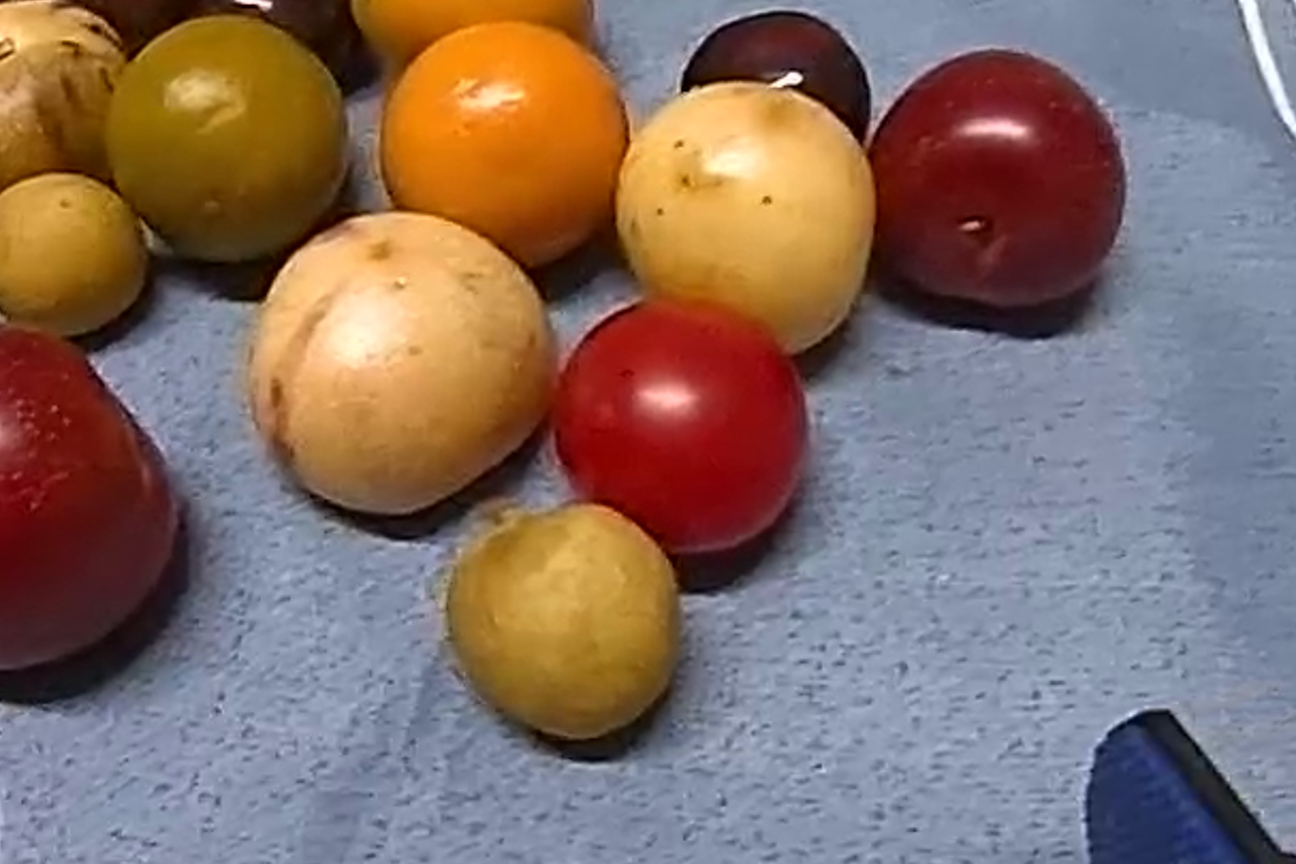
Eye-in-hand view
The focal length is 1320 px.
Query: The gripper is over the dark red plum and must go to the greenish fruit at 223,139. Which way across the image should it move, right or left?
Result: left
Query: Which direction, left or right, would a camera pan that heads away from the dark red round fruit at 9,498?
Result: right
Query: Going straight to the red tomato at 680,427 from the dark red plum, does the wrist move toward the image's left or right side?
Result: left
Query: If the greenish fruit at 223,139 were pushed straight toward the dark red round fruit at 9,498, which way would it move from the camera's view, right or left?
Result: left
